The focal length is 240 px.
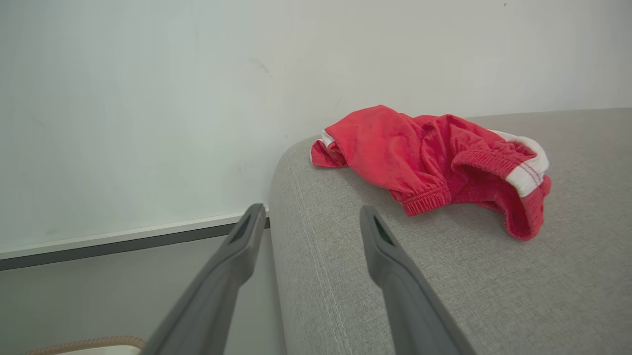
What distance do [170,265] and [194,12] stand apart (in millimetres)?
560

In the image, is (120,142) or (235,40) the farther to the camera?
(120,142)

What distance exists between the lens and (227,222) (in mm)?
654

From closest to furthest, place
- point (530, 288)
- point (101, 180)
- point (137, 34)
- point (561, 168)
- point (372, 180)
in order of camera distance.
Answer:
point (530, 288) → point (372, 180) → point (561, 168) → point (137, 34) → point (101, 180)

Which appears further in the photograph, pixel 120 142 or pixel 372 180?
pixel 120 142

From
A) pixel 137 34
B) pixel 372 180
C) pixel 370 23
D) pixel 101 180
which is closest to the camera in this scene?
pixel 372 180

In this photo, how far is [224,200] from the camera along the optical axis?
0.627 meters

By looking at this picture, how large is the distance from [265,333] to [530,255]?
1.534 feet

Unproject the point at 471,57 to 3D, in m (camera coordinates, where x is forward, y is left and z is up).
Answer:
(0.544, -0.374, 0.330)

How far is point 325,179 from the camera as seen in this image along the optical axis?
310 millimetres

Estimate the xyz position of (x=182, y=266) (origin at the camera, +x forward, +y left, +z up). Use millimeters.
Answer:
(607, 335, -178)

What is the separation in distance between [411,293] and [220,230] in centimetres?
67.9

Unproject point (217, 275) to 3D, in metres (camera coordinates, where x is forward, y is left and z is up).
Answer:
(0.071, 0.029, -0.024)

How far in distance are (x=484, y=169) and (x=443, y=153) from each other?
0.055m

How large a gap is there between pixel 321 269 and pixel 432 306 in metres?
0.171

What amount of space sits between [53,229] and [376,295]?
0.779 metres

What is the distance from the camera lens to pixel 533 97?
65.3 centimetres

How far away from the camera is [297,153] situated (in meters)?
0.392

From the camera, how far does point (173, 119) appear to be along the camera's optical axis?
48.1 cm

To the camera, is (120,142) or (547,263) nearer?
(547,263)

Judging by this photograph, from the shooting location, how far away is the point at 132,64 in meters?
0.411

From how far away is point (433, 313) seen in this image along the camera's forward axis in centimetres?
5.9

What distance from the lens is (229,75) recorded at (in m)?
0.460
